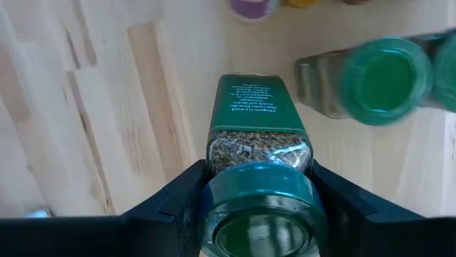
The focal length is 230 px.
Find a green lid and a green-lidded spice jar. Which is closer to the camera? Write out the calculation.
Green lid: pixel (387, 72), depth ≈ 11.5 cm
Green-lidded spice jar: pixel (263, 218), depth ≈ 6.8 cm
Comparison: 6.8 < 11.5
Closer: green-lidded spice jar
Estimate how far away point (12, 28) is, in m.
0.262
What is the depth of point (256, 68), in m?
0.261
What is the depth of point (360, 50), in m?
0.116
